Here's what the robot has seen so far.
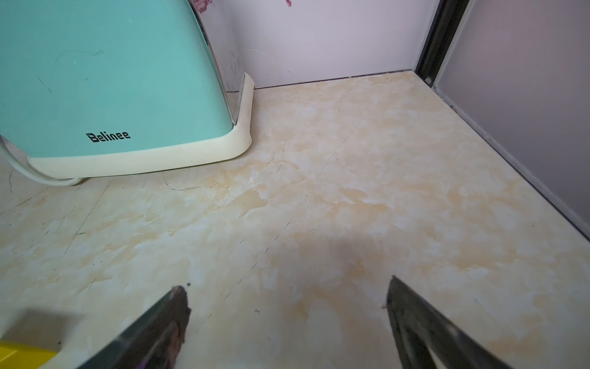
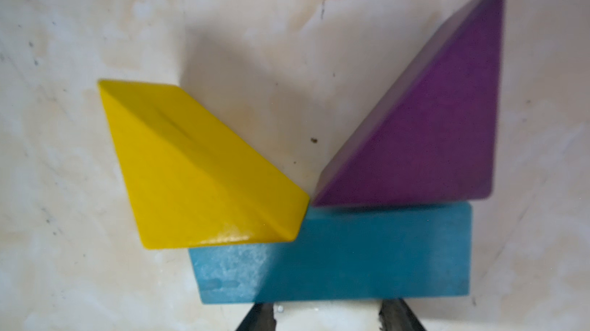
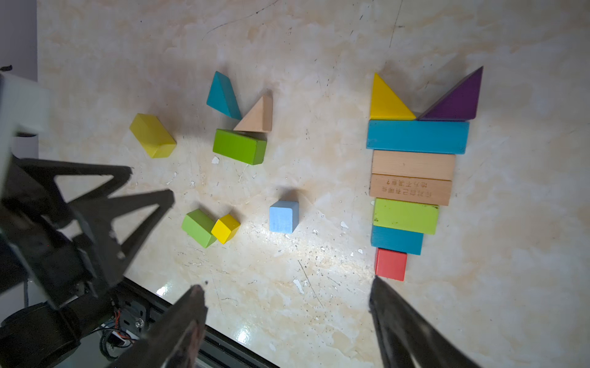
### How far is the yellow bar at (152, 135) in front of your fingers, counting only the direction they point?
0.230 m

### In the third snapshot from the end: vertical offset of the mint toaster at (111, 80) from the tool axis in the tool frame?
up by 0.079 m

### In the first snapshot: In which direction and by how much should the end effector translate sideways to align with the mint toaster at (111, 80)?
left by 0.163 m

